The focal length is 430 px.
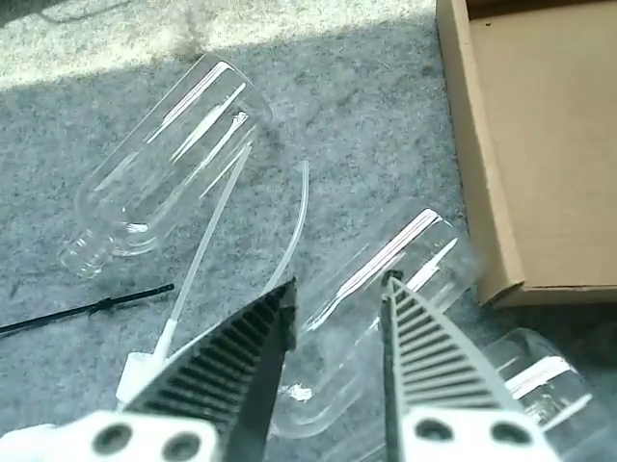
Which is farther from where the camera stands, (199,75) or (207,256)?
(199,75)

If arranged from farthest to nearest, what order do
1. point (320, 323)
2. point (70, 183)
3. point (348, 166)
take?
1. point (70, 183)
2. point (348, 166)
3. point (320, 323)

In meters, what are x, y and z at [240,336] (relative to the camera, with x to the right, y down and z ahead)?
(-0.017, 0.027, 0.108)

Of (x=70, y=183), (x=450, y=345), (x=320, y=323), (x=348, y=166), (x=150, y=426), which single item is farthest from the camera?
(x=70, y=183)

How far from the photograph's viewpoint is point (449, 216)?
0.616 feet

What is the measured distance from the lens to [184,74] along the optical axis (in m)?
0.24

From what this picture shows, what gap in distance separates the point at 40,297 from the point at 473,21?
9.77 inches

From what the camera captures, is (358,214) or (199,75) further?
(199,75)

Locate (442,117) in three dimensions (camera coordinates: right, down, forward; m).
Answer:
(0.062, -0.052, 0.203)

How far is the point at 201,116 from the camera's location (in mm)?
226

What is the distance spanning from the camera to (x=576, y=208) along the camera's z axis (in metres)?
0.18

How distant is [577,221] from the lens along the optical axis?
17.5 centimetres

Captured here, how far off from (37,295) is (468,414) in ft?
0.68

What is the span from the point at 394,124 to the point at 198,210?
10.2 centimetres

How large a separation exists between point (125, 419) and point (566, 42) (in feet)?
0.75

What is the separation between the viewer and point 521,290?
0.14m

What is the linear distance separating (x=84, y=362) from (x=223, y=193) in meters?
0.10

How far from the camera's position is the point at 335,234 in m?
0.19

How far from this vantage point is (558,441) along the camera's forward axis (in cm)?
15.5

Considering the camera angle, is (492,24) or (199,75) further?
(199,75)

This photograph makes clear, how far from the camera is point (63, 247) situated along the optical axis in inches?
8.48

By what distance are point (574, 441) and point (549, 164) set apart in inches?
4.25

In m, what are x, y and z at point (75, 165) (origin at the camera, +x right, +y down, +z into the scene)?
(-0.123, -0.034, 0.230)
